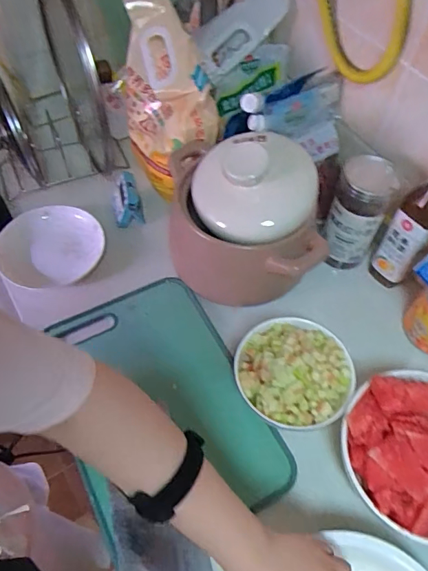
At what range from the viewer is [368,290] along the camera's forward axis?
766mm

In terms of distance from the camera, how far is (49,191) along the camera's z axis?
2.799 ft

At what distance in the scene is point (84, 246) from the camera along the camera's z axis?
0.765 meters

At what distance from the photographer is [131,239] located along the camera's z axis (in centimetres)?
80.2

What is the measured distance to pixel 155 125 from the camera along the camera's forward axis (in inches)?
29.60

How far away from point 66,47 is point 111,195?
278mm

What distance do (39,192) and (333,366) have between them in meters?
0.603

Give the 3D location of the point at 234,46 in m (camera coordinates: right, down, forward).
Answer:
(0.036, -0.405, 0.778)

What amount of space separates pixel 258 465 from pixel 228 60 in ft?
2.152

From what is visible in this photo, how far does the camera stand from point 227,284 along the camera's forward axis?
0.665 metres

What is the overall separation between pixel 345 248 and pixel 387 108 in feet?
0.710

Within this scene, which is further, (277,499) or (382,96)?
(382,96)

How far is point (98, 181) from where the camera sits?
85.7 cm

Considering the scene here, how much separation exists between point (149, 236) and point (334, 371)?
0.394 metres

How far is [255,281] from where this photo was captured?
0.648m

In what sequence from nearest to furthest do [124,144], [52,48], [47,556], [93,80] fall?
[47,556] → [93,80] → [52,48] → [124,144]

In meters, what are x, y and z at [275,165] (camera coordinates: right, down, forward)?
(0.081, -0.158, 0.600)

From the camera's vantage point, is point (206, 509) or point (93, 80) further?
point (93, 80)

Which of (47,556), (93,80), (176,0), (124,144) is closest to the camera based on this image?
(47,556)

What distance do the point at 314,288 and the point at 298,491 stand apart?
34.6cm

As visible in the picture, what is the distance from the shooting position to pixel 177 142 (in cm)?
72.7

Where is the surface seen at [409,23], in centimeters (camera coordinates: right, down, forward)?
(24.7, -33.2, 57.4)

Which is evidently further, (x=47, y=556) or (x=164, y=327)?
(x=164, y=327)
